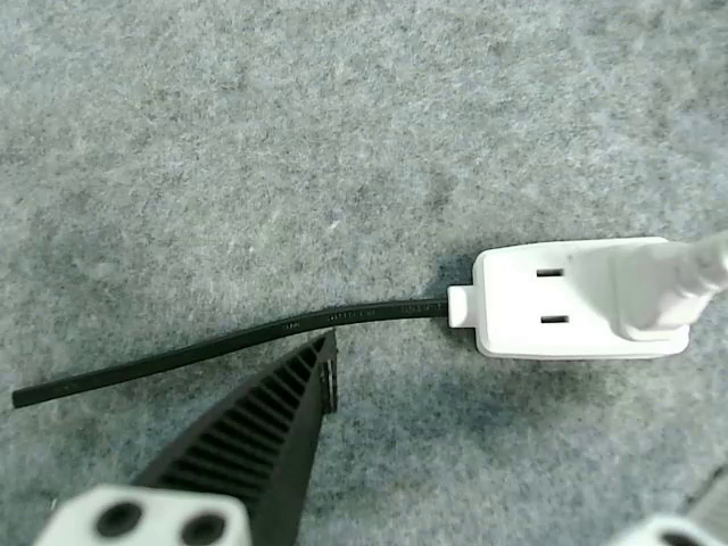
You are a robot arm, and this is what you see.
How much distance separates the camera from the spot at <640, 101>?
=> 6.1 inches from the camera.
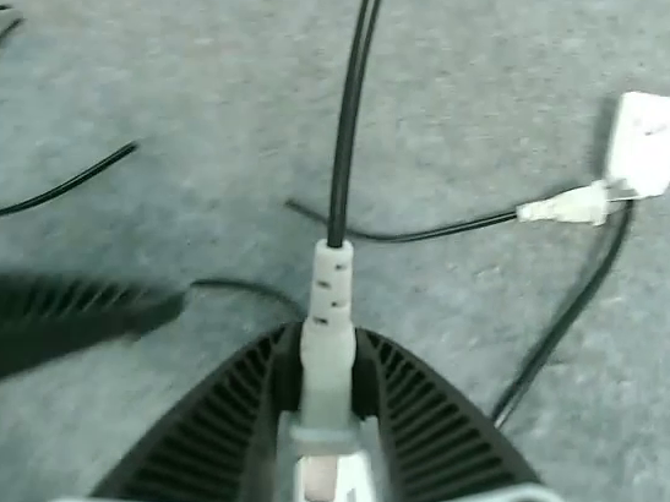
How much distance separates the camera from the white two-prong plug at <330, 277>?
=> 4.6 inches from the camera.
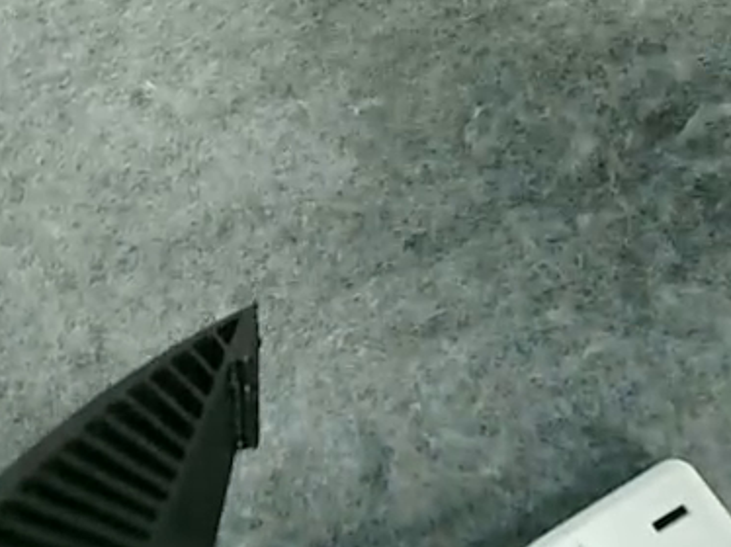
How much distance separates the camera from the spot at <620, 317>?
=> 8.0 inches from the camera.
